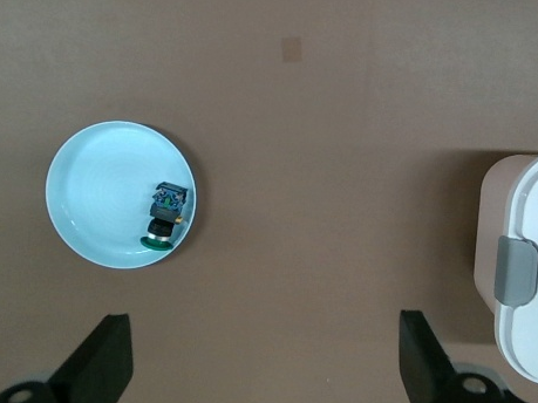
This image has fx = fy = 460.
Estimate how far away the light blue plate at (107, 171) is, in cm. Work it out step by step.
Real size ≈ 18.4 cm
Edges: (46, 195), (195, 195)
Apparent size = 195 − 46 = 149 px
Depth = focal length × real size ÷ apparent size = 460 × 18.4 ÷ 149 = 56.8 cm
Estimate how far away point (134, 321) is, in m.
0.594
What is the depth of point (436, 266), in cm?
58.6
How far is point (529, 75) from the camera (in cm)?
55.8
